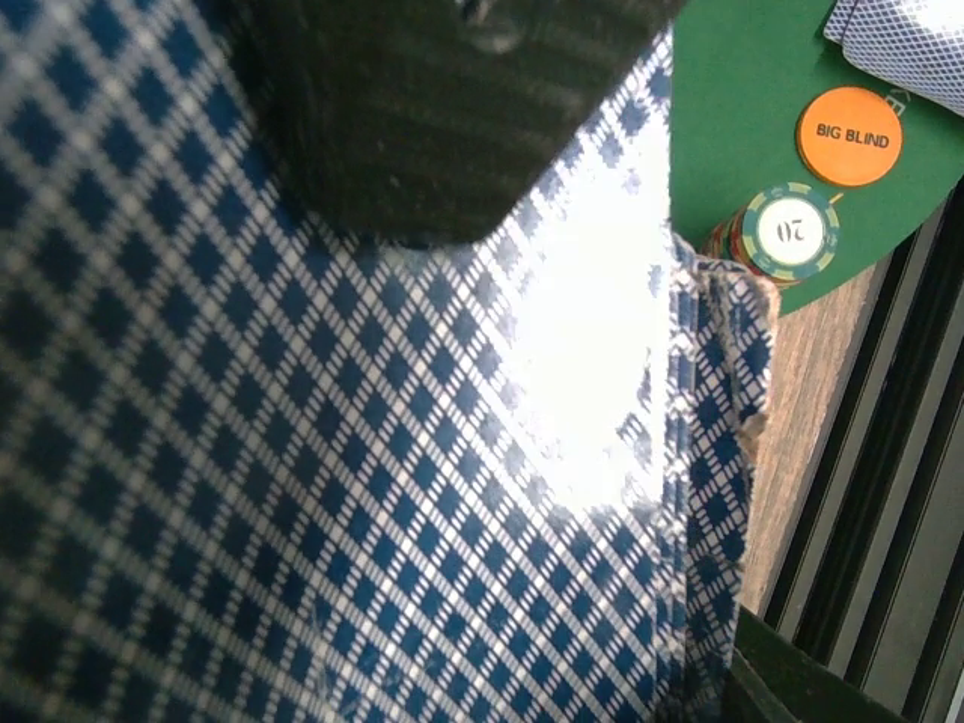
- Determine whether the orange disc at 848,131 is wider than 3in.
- No.
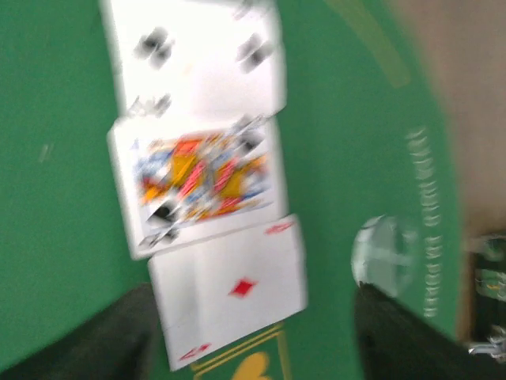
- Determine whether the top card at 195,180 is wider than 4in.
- No.
